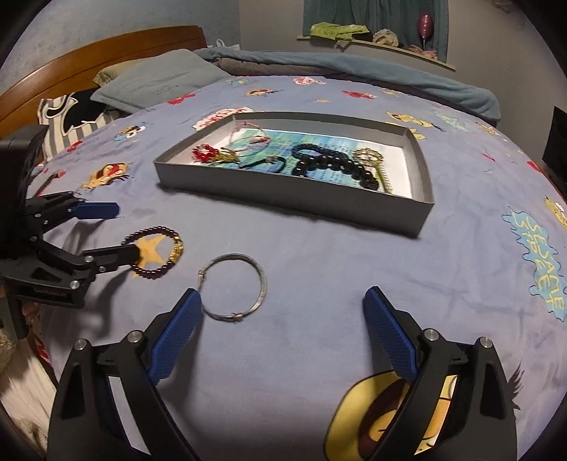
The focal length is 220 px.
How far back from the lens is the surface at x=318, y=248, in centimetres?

Approx. 15.1 cm

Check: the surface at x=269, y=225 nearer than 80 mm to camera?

No

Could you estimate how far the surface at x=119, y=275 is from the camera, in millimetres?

Approx. 147 mm

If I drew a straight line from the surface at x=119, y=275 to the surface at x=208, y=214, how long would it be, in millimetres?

Approx. 99 mm

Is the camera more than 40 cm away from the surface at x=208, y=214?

No

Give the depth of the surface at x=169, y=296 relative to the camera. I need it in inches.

Approx. 5.2 in

